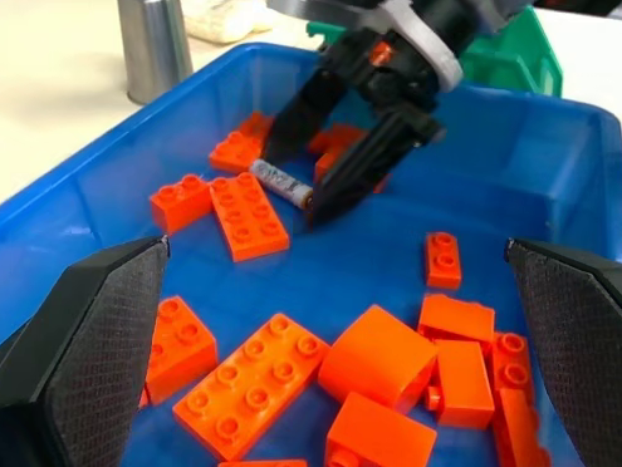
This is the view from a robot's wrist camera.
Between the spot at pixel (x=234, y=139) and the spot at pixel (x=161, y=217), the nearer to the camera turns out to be the spot at pixel (x=161, y=217).
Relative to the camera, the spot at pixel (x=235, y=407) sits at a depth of 7.2 in.
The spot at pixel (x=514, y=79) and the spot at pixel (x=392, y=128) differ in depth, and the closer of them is the spot at pixel (x=392, y=128).
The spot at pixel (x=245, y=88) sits 13.2 in from the camera.
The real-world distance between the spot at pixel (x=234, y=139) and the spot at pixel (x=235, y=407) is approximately 7.3 in.
